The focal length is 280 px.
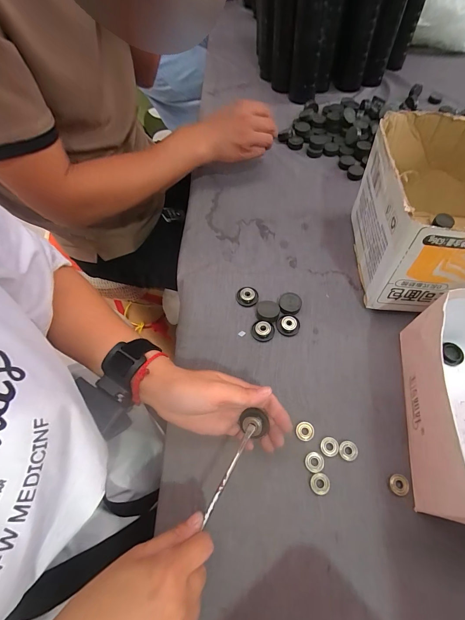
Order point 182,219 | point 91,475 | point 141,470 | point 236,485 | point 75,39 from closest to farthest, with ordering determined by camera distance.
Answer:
point 91,475 → point 236,485 → point 141,470 → point 75,39 → point 182,219

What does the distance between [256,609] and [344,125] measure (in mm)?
810

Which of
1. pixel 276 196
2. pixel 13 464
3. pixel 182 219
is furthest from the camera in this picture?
pixel 182 219

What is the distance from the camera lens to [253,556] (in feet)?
0.860

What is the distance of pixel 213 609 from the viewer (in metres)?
0.244

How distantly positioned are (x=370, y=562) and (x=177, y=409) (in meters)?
0.248

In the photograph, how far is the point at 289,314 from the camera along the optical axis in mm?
393

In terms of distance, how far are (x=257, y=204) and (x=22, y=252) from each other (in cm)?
38.2

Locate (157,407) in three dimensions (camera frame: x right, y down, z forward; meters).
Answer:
(-0.070, 0.098, 0.282)

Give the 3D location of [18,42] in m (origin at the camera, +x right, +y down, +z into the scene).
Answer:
(-0.222, -0.283, 0.355)

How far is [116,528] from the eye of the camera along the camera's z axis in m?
0.301

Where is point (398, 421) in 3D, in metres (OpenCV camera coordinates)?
(0.204, 0.137, 0.310)

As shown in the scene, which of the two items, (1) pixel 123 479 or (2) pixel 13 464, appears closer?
(2) pixel 13 464

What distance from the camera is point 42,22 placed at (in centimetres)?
37.4

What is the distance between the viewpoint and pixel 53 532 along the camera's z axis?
214mm

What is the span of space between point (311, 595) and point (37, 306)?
38.0cm

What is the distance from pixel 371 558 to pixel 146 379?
0.951ft

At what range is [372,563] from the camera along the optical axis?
248 mm

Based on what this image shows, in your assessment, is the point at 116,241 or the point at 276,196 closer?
the point at 276,196

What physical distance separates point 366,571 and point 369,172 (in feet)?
1.644

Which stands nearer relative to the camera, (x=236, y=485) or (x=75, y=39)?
(x=236, y=485)

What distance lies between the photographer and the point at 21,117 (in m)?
0.371

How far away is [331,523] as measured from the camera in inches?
10.52
